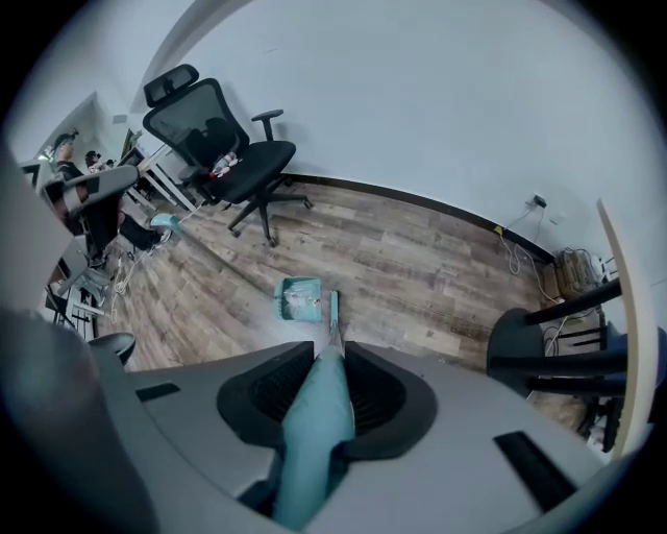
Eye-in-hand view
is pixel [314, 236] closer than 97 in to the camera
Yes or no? yes
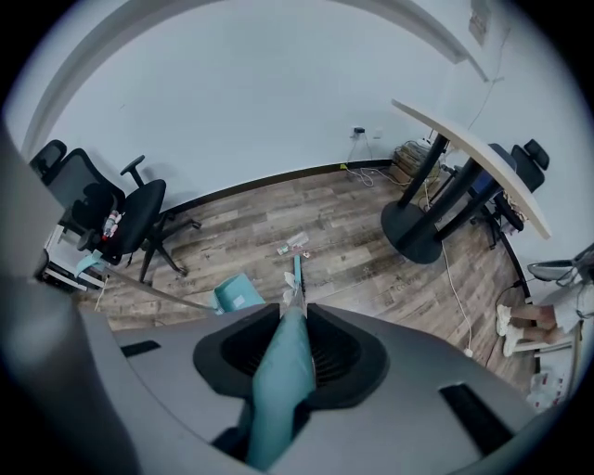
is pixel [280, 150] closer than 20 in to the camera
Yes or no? no
